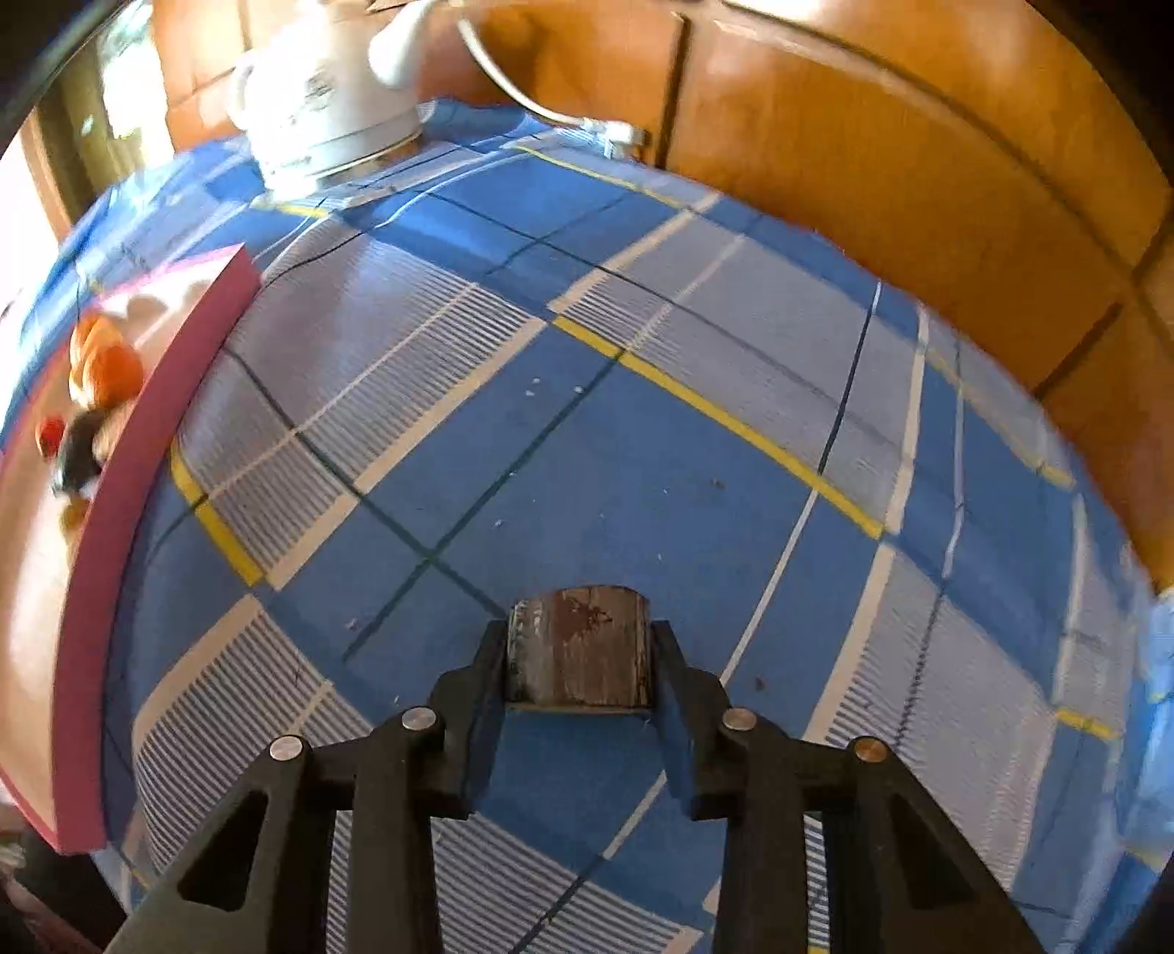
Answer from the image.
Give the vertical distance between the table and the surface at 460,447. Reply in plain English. The surface at 460,447 is 0.0 in above the table.
